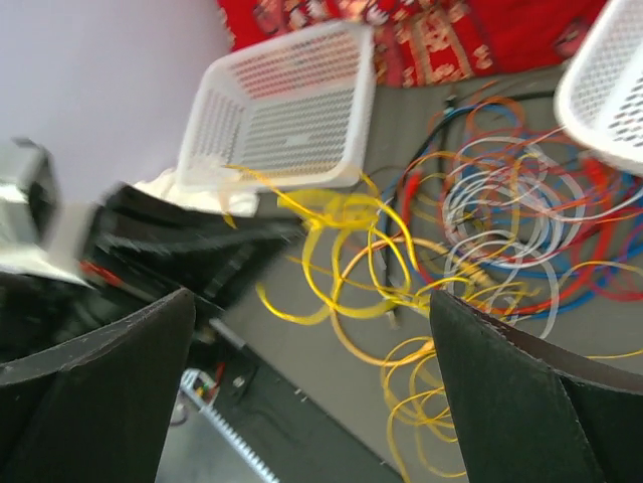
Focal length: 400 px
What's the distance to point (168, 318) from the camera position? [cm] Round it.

12 cm

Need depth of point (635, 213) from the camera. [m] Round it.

0.40 m

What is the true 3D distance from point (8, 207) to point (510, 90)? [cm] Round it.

56 cm

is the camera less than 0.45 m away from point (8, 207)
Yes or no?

yes

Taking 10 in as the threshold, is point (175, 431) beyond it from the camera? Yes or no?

yes

